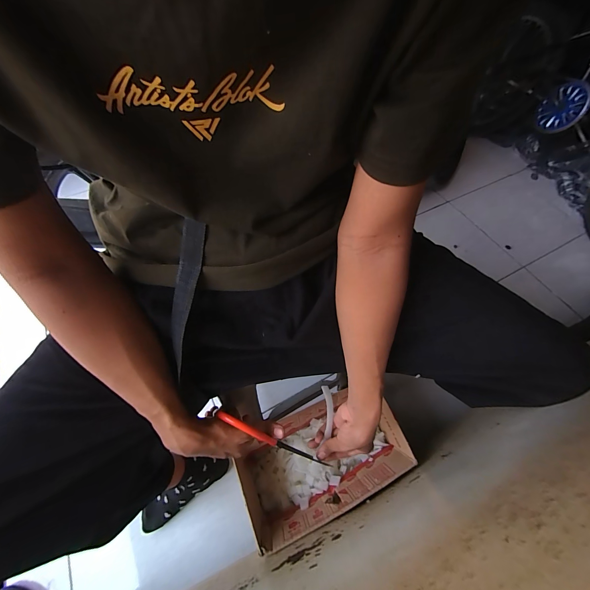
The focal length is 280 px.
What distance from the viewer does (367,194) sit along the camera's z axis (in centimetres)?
24.1

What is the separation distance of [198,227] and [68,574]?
0.836 metres

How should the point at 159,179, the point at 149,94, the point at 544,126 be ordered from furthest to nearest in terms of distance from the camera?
1. the point at 544,126
2. the point at 159,179
3. the point at 149,94

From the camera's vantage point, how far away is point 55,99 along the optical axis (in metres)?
0.151

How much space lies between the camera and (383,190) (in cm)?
22.8

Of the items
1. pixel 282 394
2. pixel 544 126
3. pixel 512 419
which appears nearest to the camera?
pixel 512 419

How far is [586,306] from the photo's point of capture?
0.976m

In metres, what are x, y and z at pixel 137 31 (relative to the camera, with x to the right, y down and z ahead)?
(-0.082, -0.138, 0.144)

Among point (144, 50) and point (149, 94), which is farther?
point (149, 94)

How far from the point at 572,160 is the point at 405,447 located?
4.704 ft

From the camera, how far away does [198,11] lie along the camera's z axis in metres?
0.138

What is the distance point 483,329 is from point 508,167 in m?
1.376

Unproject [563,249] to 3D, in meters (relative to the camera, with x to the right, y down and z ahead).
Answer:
(1.133, -0.192, 1.165)

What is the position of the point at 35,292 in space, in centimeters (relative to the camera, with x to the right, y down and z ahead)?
(-22.0, -0.2, 23.4)

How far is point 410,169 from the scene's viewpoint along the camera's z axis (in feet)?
0.685

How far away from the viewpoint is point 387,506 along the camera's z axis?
40.7cm

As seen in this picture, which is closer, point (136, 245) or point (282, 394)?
point (136, 245)

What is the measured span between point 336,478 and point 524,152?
164.4 centimetres

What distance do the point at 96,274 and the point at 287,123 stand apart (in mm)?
224

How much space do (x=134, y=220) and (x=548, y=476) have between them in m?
0.421

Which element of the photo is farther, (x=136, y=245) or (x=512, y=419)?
(x=512, y=419)

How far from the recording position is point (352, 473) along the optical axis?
1.766 ft

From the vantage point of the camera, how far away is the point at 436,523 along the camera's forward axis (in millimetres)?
250
